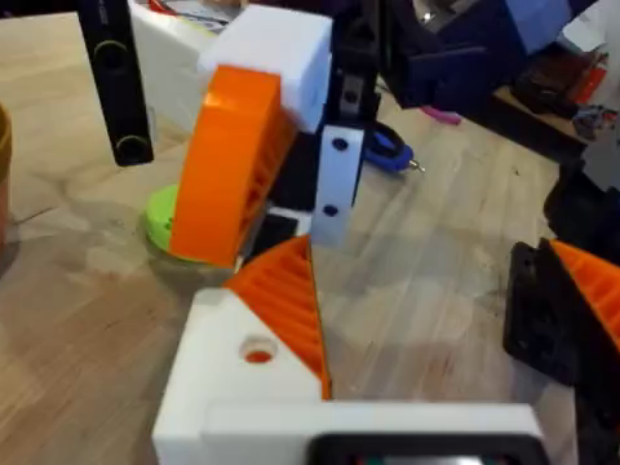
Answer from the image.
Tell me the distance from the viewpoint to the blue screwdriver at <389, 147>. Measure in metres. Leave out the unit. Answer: 0.593
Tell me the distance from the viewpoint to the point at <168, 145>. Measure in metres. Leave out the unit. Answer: 0.503
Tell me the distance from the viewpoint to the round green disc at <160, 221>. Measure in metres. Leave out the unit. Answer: 0.379
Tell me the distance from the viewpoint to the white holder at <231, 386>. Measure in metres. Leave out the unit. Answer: 0.097
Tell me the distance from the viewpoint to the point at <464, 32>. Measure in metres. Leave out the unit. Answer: 0.259
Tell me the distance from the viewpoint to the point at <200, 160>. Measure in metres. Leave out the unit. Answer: 0.117
